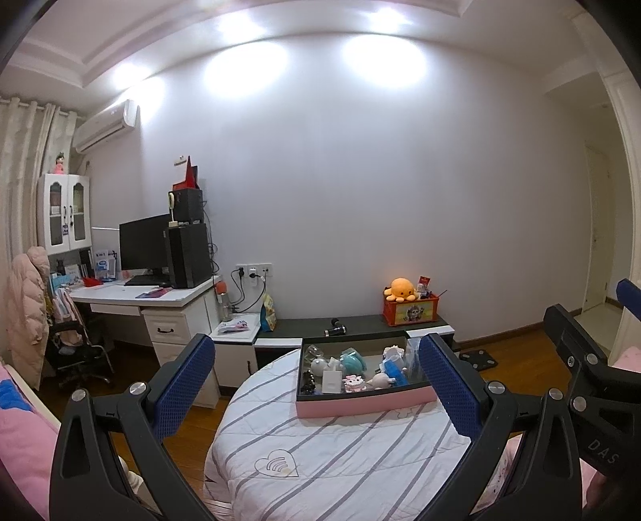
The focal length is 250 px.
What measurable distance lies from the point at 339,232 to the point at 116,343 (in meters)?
2.411

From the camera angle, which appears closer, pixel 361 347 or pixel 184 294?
pixel 361 347

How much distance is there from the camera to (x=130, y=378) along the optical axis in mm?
1379

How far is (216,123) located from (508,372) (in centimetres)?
269.8

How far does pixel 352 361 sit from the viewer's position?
516mm

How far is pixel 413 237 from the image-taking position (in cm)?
152.3

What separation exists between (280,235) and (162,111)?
4.755 feet

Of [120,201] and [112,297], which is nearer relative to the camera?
[112,297]

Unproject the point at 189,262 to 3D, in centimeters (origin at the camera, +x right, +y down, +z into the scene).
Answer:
(-71.3, -1.0, 127.8)

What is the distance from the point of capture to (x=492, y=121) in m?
1.325

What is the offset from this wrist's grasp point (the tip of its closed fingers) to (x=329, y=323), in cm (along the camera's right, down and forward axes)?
(9.6, 34.1, 139.9)

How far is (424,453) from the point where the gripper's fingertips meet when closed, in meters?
0.349

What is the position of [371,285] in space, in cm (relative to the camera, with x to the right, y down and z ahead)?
(37.5, 14.0, 158.7)

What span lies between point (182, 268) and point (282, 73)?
1462mm

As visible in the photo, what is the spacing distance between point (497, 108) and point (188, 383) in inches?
93.51

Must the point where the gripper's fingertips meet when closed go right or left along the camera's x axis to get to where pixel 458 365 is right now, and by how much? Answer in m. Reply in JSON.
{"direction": "right", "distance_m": 0.056}

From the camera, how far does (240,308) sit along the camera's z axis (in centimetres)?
163.1

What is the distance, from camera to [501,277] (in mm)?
1545

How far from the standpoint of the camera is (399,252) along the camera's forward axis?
1544 millimetres

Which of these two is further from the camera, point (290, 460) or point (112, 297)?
point (112, 297)

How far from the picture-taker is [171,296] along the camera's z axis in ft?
3.734

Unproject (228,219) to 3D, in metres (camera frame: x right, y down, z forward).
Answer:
(-0.566, -0.293, 1.538)

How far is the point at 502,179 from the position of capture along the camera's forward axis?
141.1 cm

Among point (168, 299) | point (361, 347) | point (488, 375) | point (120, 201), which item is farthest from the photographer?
point (120, 201)

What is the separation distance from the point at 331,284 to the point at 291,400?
1.165 m

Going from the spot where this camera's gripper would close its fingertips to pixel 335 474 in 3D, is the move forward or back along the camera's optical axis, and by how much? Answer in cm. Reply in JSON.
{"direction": "forward", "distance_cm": 13.4}

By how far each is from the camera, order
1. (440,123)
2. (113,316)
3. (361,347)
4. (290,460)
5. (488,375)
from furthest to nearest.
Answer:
(113,316), (440,123), (488,375), (361,347), (290,460)
